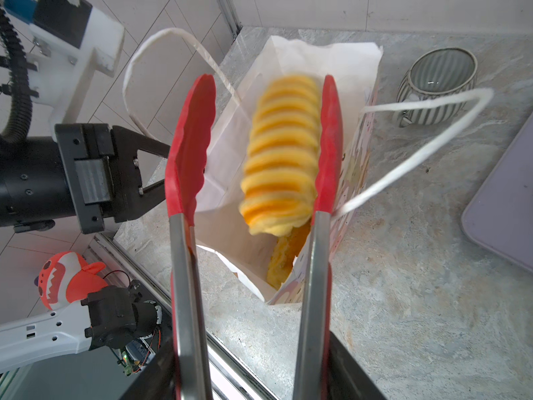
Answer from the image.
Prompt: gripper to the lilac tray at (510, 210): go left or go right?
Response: right

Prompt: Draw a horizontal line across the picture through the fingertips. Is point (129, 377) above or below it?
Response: below

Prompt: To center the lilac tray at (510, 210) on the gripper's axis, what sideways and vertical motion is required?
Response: right by 0.377 m and down by 0.050 m

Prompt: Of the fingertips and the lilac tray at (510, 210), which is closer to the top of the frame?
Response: the lilac tray at (510, 210)

